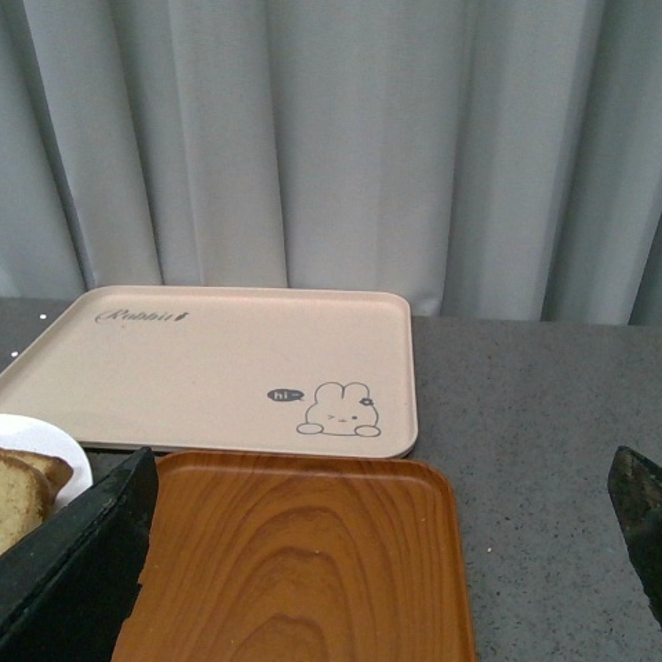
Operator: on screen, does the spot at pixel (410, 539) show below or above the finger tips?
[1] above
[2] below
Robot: [2]
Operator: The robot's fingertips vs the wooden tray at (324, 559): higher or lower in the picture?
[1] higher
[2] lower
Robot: [1]
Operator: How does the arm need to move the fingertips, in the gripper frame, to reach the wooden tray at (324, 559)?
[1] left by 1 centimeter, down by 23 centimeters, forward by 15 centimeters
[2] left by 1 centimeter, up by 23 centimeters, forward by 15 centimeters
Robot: [1]
